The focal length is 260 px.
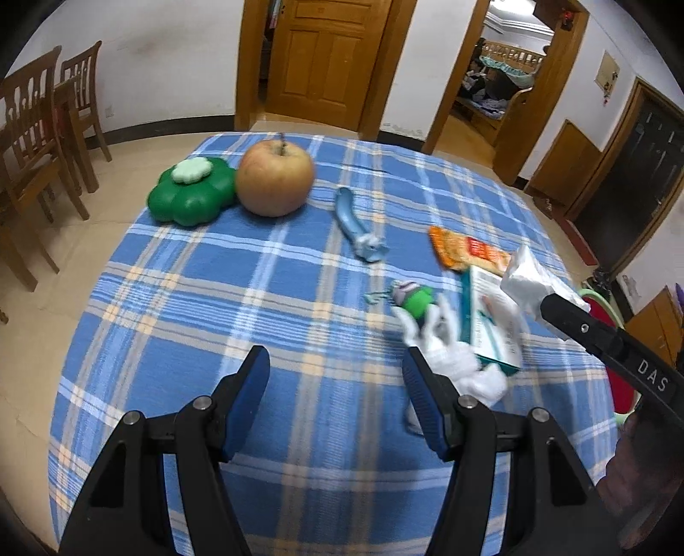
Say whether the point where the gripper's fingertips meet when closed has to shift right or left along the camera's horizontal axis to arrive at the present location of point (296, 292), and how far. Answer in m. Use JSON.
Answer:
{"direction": "left", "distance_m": 0.029}

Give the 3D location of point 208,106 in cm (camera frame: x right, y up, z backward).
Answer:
(-86.8, 117.5, -130.1)

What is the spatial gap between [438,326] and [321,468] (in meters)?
0.103

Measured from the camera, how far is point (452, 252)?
0.220 meters

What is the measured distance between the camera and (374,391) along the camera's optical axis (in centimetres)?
14.8

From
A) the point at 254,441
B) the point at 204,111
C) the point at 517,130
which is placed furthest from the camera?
the point at 517,130

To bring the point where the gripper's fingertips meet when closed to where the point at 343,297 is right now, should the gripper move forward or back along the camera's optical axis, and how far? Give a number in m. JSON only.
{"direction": "forward", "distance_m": 0.055}

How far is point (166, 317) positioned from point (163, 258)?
56 mm

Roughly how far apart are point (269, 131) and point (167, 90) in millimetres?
837

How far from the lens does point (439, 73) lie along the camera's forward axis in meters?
1.188

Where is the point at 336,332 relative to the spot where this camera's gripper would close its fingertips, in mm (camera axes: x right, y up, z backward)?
(-1, 3, -37)

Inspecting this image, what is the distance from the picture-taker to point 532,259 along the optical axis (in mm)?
144

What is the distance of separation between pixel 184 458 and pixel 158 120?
83.89 inches

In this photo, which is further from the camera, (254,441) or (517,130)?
(517,130)

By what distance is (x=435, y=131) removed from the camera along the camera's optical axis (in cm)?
156.3

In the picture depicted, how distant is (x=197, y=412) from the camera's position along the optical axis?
0.067 m

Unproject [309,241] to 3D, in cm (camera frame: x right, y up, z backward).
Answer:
(-2.4, 3.4, -21.1)

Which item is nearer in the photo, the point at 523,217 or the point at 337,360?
the point at 337,360

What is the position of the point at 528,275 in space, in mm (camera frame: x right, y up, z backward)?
(124, 5, -140)

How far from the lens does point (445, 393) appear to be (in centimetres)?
8.0

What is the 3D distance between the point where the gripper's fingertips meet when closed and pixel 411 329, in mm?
44

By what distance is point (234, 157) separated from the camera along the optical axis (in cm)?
27.7

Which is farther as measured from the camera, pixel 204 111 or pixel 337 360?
pixel 204 111

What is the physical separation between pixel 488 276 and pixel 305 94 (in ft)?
6.617

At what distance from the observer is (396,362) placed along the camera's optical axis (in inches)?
6.40

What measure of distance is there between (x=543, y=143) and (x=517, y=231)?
87.15 inches

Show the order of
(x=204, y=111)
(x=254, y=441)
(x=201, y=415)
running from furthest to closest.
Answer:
1. (x=204, y=111)
2. (x=254, y=441)
3. (x=201, y=415)
